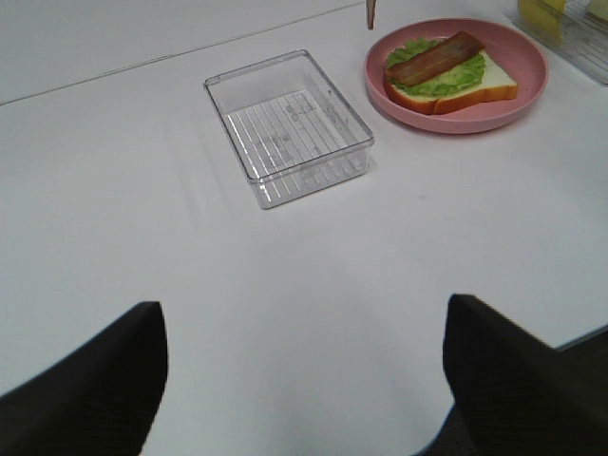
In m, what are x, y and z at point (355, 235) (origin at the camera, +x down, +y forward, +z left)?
(0.027, 0.446, -0.051)

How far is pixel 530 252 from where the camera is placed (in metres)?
0.416

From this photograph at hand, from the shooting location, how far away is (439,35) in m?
0.627

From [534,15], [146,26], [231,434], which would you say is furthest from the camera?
[146,26]

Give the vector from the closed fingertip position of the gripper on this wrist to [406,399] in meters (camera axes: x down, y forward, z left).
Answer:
(0.108, 0.223, -0.076)

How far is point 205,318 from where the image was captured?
0.402 m

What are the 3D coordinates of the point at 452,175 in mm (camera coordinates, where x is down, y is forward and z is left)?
(-33, 485, -155)

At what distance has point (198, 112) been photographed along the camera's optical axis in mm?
594

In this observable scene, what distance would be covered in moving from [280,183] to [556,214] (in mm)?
260

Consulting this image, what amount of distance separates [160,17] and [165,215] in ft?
1.420

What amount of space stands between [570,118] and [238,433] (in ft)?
1.536

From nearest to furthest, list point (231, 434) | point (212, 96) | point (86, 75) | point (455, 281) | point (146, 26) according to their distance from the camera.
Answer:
1. point (231, 434)
2. point (455, 281)
3. point (212, 96)
4. point (86, 75)
5. point (146, 26)

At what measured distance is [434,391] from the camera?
1.135 ft

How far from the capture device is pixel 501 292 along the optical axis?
1.290 ft

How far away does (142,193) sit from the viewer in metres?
0.508

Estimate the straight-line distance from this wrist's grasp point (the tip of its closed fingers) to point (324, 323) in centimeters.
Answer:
27.6

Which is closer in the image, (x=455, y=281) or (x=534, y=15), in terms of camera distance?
(x=455, y=281)

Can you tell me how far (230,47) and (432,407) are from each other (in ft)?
1.808

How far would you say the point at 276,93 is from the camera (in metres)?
0.597

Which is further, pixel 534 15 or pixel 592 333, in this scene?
pixel 534 15

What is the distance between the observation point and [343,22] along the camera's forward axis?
0.706 meters

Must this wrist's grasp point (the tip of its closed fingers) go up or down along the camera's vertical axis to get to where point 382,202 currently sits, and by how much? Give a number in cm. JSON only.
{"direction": "up", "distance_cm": 3.6}

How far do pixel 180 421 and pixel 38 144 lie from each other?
403mm

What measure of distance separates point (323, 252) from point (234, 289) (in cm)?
8.8

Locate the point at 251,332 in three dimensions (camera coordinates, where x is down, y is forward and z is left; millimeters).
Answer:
(104, 390, 42)

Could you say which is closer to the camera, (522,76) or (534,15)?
(522,76)

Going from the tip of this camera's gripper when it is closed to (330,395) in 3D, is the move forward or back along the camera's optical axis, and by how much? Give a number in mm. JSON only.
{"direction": "forward", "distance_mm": 230}
